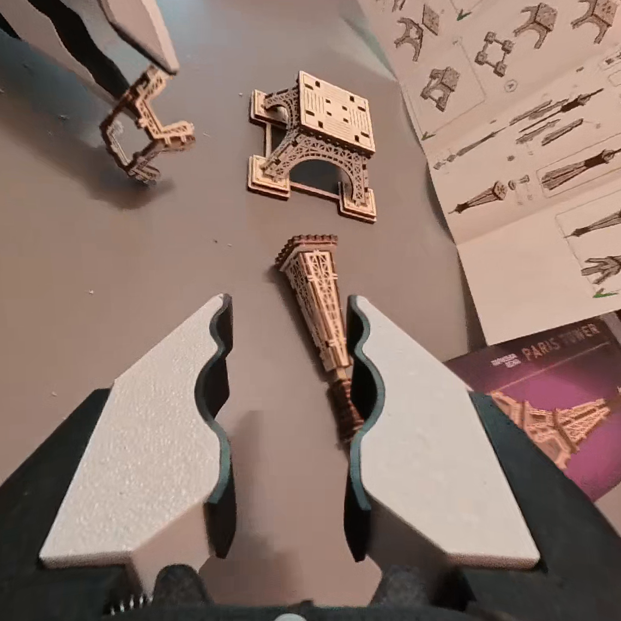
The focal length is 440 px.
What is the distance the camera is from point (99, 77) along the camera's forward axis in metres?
0.196

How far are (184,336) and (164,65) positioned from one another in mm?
134

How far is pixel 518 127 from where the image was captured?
1.005 feet

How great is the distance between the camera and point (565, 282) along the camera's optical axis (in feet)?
0.834

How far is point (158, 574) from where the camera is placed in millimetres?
61

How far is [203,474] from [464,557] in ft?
0.137

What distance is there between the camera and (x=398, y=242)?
0.289 m

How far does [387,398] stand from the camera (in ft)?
0.295

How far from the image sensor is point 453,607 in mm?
63

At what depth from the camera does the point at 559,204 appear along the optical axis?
284 mm

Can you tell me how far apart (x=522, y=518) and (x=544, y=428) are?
0.634 ft

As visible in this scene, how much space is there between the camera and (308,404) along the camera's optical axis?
0.206 m

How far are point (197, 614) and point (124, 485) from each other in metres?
0.027

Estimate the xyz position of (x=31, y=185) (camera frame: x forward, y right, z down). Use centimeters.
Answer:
(20.3, -13.0, -5.7)

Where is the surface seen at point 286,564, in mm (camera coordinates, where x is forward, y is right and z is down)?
(167, -10, 101)

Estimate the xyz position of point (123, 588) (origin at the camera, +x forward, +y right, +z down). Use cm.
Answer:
(5.8, -2.6, 3.9)
